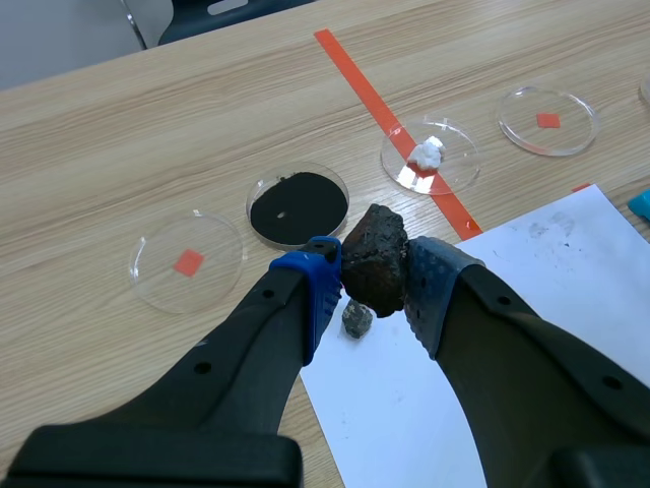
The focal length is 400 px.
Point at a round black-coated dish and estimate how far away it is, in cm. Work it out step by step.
Pixel: (298, 208)
Edges: (248, 221), (346, 188)
Size in the image = sqrt((346 - 248)^2 + (221 - 188)^2) = 103 px
Actual size: about 9.0 cm
Distance from the camera = focal length * actual size / size in the image = 400 * 9.0 / 103 = 35.0 cm
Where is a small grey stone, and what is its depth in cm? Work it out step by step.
Pixel: (355, 319)
Edges: (342, 312), (370, 328)
Size in the image = sqrt((370 - 342)^2 + (328 - 312)^2) = 32 px
Actual size: about 2.3 cm
Distance from the camera = focal length * actual size / size in the image = 400 * 2.3 / 32 = 28.7 cm
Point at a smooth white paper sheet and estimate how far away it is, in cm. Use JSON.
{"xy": [569, 280], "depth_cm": 30.6}
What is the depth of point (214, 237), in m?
0.335
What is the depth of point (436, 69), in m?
0.434
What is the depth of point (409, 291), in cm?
13.5
